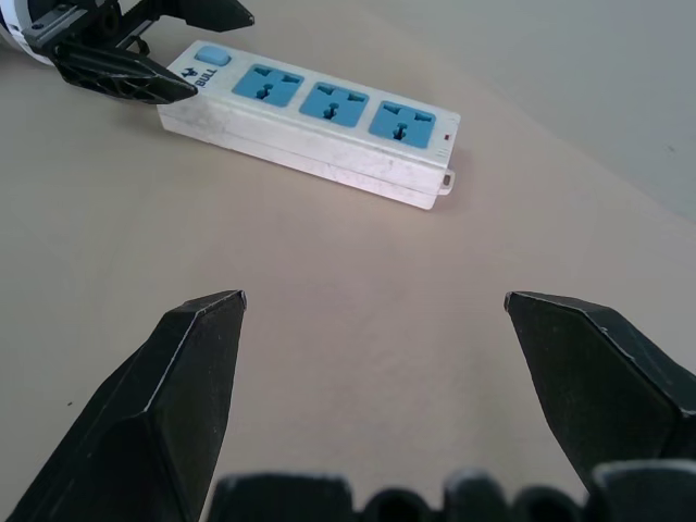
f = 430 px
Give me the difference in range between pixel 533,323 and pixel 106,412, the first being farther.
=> 3.4 cm.
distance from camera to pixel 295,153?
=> 26.4 cm.
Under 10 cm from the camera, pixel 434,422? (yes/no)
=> No.
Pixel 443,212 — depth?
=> 27.4 cm.
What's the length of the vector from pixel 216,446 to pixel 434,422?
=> 13.9 cm.
